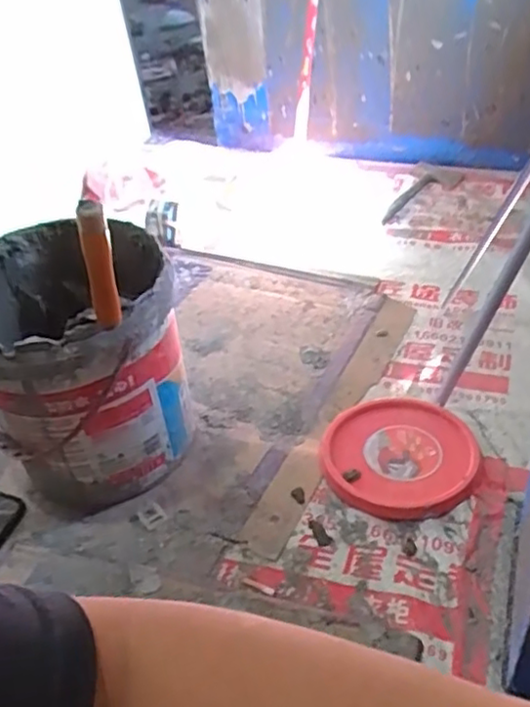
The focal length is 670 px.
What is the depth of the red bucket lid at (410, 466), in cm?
110.7
